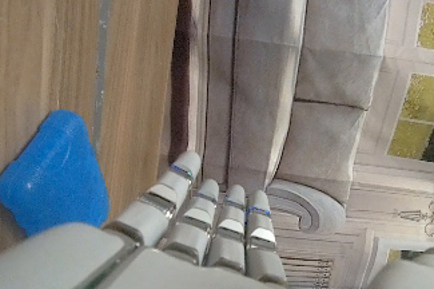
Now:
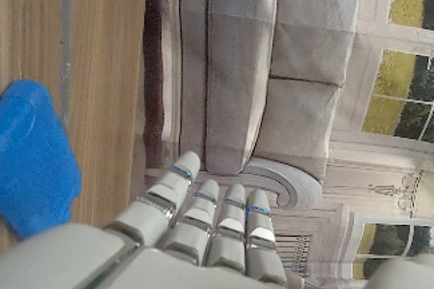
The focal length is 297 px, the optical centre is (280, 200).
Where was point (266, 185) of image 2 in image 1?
[288, 208]
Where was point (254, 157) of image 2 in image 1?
[276, 179]
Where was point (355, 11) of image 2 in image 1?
[383, 35]
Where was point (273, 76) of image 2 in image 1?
[297, 99]
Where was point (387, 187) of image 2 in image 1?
[414, 213]
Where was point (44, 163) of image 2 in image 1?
[76, 192]
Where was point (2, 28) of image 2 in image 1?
[44, 62]
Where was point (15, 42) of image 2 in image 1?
[55, 74]
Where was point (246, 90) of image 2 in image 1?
[270, 112]
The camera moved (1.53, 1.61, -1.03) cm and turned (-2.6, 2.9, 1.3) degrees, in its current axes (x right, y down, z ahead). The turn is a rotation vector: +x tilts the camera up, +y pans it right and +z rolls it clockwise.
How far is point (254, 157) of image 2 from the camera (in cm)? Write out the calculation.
In image 1: (276, 179)
Lens distortion: small
Corrected for the turn = (276, 179) rotated by (2.6, -2.9, -1.3) degrees = (260, 166)
Disparity in y = 166 − 157 = 9 px, too small to triangulate
Depth ≈ 63.2 cm
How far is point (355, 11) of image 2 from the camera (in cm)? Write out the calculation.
In image 1: (383, 35)
Lens distortion: small, but non-square pixels can throw off triangulation
Depth ≈ 54.7 cm
